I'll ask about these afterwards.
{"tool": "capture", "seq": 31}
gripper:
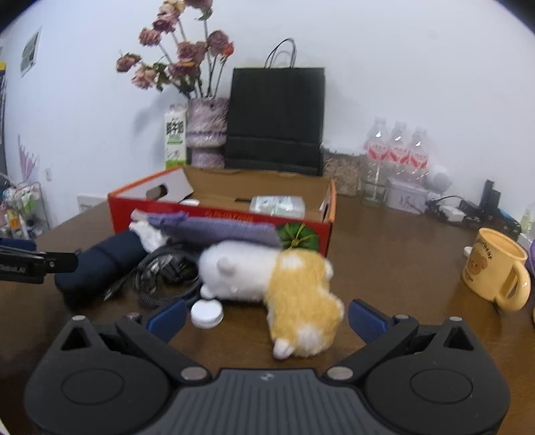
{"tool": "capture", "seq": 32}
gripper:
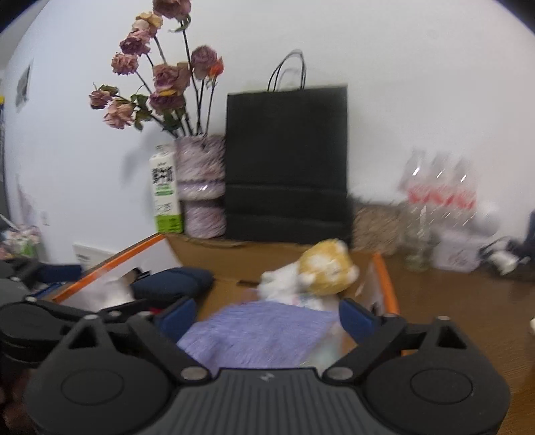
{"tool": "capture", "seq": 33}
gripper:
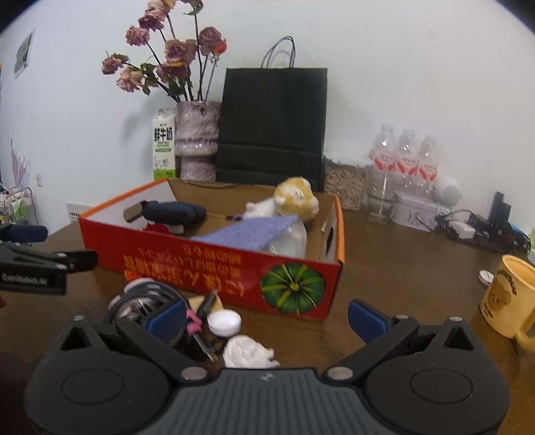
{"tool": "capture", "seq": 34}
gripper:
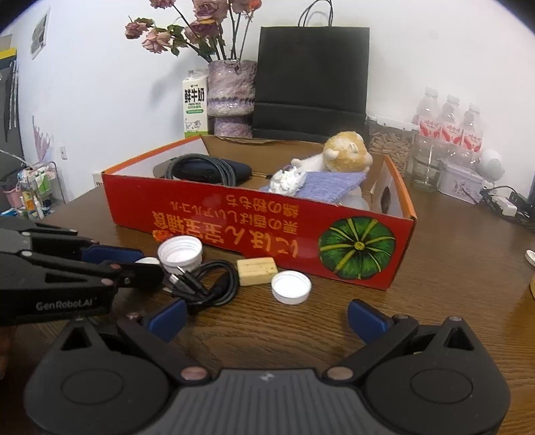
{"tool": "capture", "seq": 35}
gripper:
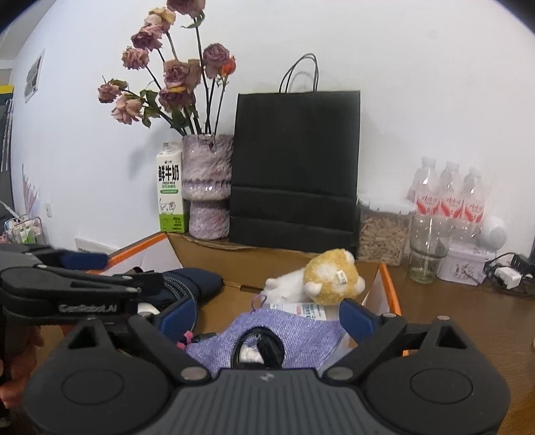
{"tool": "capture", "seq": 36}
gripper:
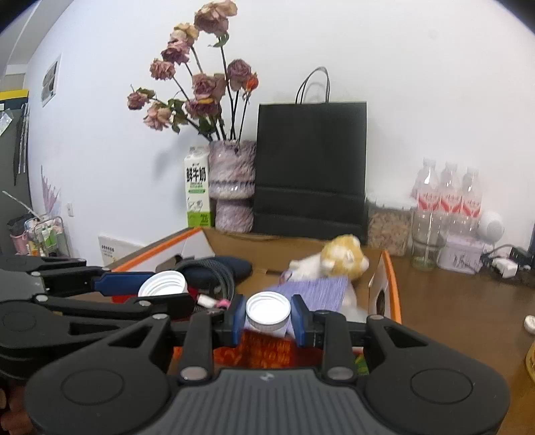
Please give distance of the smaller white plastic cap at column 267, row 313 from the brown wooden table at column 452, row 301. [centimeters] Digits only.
36.5

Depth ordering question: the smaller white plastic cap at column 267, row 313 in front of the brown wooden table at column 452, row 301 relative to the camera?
yes

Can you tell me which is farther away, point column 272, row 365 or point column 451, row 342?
point column 451, row 342

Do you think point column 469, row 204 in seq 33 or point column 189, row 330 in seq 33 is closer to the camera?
point column 189, row 330 in seq 33

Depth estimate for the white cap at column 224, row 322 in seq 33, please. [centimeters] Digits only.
21.7

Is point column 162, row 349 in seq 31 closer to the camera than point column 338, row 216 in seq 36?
yes

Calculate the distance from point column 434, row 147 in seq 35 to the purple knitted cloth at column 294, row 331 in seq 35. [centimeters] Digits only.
51.8

